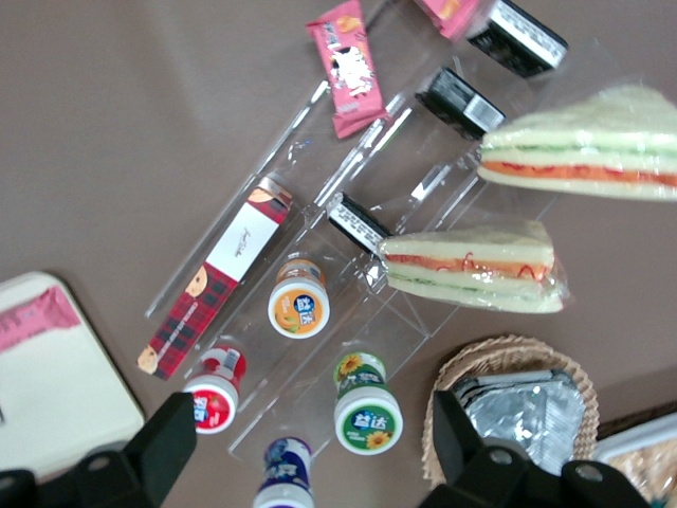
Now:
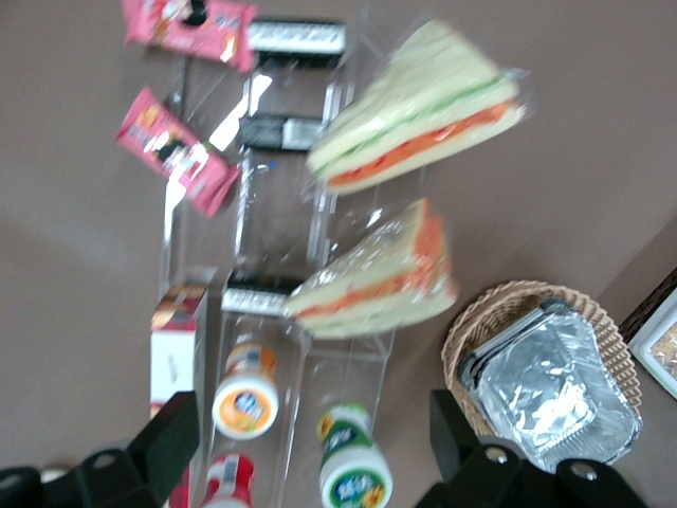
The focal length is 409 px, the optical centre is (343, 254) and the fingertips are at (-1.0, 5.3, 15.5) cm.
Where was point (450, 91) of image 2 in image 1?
[658, 143]
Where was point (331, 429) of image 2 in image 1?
[359, 368]
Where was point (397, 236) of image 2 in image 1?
[529, 236]
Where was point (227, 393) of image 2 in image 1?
[295, 288]
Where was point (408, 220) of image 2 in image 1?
[534, 230]
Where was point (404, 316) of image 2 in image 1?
[502, 301]
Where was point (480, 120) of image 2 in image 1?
[658, 180]
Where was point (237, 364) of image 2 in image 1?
[304, 271]
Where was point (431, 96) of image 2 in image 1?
[636, 140]
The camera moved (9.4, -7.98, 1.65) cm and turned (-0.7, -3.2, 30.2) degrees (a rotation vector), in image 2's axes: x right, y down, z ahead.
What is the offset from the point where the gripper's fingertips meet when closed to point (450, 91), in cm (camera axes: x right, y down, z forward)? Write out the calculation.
Match in image 1: (658, 143)
Lens distortion: small
Without the rotation = (658, 143) rotated by (0.7, 3.2, -30.2) degrees = (590, -23)
Parallax in x = 590 − 450 = 140 px
Pixels from centre = 590 − 343 = 247 px
Depth = (focal length × move right − pixels from centre × move ahead) ÷ parallax = (409 × 9.4 − 247 × 1.65) ÷ 140 = (3844.6 − 407.55) ÷ 140 = 3437.05 ÷ 140 = 24.6 cm
Right of the camera = (x − centre x) × depth ÷ focal length = (450 − 343) × 24.6 ÷ 409 = 6.4 cm
Down from the camera = (y − centre y) × depth ÷ focal length = (91 − 254) × 24.6 ÷ 409 = -9.8 cm
From the fingertips = (right, down, depth) − fingertips = (6.4, -9.8, 24.6) − (-1.0, 5.3, 15.5) = (7.4, -15.1, 9.1) cm
Would closing now pinch that exact spot? no
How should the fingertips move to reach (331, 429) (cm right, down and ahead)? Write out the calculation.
Match in image 1: (359, 368)
Lens distortion: small
Without the rotation = (359, 368) rotated by (0.7, 3.2, -30.2) degrees = (435, 334)
Parallax in x = 435 − 331 = 104 px
Pixels from centre = 435 − 343 = 92 px
Depth = (focal length × move right − pixels from centre × move ahead) ÷ parallax = (409 × 9.4 − 92 × 1.65) ÷ 104 = (3844.6 − 151.8) ÷ 104 = 3692.8 ÷ 104 = 35.5 cm
Right of the camera = (x − centre x) × depth ÷ focal length = (331 − 343) × 35.5 ÷ 409 = -1.0 cm
Down from the camera = (y − centre y) × depth ÷ focal length = (429 − 254) × 35.5 ÷ 409 = 15.2 cm
From the fingertips = (right, down, depth) − fingertips = (-1.0, 15.2, 35.5) − (-1.0, 5.3, 15.5) = (0.0, 9.9, 20.0) cm
Would closing now pinch that exact spot? no
